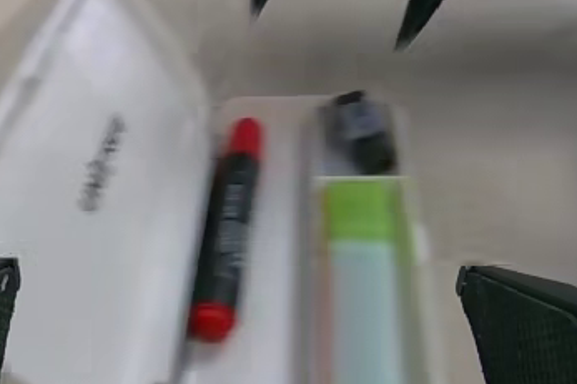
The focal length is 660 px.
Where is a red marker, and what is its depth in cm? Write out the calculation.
Position in the image: (226, 231)
Edges: (205, 227), (248, 233)
Span in pixels = sqrt((248 - 205)**2 + (233 - 227)**2) = 43 px
Real span ~ 1.7 cm
Depth = focal length * real span / span in pixels = 660 * 1.7 / 43 = 26.1 cm
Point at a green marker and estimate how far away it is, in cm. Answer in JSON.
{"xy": [364, 301], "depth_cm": 22.3}
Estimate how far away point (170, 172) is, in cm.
26.8
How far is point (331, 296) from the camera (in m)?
0.226
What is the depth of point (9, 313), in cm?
10.2
